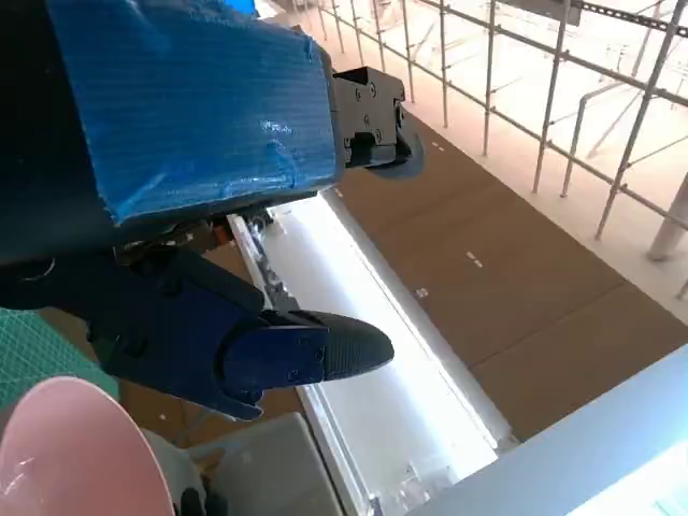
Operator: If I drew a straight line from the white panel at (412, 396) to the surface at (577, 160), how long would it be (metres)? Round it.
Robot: 1.9
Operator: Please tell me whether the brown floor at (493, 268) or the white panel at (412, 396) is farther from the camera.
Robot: brown floor
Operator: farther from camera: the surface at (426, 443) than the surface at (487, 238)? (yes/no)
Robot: No.
